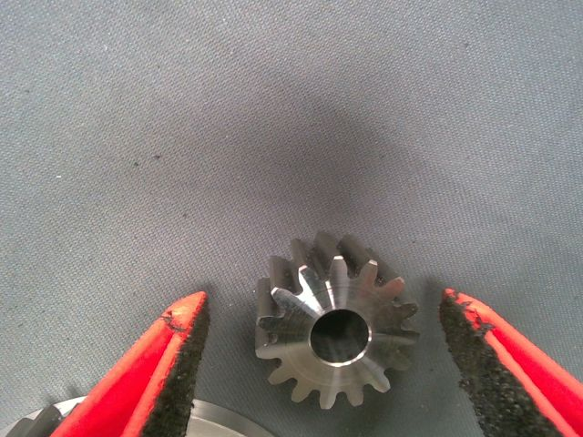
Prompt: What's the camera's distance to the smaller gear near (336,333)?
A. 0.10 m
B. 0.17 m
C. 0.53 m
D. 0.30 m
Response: A. 0.10 m

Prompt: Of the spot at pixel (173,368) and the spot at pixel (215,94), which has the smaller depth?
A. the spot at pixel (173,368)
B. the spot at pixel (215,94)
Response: A. the spot at pixel (173,368)

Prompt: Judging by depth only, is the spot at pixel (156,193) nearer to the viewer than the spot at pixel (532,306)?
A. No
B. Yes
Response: B. Yes

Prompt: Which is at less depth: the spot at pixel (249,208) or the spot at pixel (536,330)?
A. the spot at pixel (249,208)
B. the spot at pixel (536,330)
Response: A. the spot at pixel (249,208)

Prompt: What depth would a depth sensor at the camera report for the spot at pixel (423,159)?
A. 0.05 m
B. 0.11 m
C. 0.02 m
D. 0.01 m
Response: B. 0.11 m

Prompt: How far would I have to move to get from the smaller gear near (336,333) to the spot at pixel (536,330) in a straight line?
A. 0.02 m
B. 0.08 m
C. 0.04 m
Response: B. 0.08 m

